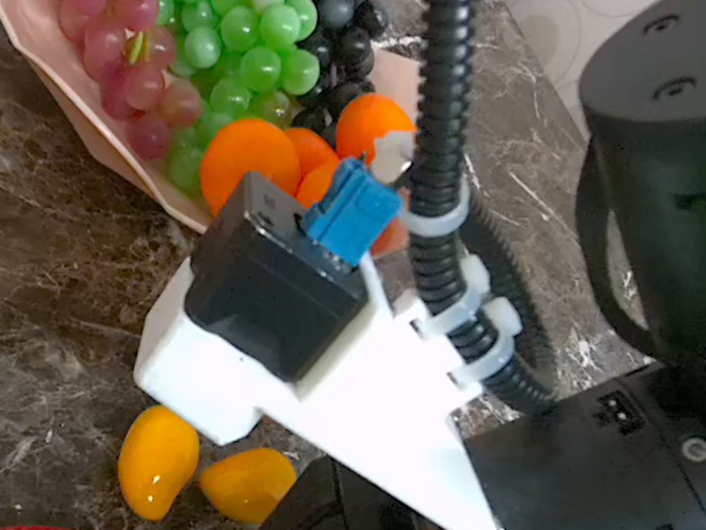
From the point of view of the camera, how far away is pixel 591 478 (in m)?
0.176

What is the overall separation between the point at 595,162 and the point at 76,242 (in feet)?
0.624

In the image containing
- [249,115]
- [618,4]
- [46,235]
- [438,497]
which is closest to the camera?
[438,497]

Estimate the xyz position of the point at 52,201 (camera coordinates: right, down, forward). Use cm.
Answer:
(-12.4, -2.5, 27.4)

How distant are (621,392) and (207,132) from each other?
0.195 metres

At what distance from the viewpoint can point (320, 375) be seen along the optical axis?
15.1cm

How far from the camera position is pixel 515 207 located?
57.2cm

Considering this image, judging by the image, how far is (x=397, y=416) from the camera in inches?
6.47

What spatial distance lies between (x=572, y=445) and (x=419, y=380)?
0.041 metres

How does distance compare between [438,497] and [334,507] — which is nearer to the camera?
[438,497]

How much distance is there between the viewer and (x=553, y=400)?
19.4 cm

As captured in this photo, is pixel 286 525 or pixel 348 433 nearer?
pixel 348 433

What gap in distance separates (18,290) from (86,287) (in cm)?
2.9

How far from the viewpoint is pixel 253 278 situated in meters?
0.142

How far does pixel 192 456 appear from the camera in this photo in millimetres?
239

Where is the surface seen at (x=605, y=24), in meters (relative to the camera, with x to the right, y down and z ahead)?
(0.238, -0.221, 0.823)

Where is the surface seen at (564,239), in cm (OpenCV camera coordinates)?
(15.2, -1.5, 60.4)

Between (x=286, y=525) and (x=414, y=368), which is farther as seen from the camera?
(x=286, y=525)

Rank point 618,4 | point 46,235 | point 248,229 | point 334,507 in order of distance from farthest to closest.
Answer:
point 618,4 → point 46,235 → point 334,507 → point 248,229

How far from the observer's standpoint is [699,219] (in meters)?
0.144

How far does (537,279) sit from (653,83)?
1.307 feet

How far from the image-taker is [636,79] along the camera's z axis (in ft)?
0.496

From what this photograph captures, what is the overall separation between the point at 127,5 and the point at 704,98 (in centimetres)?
22.2
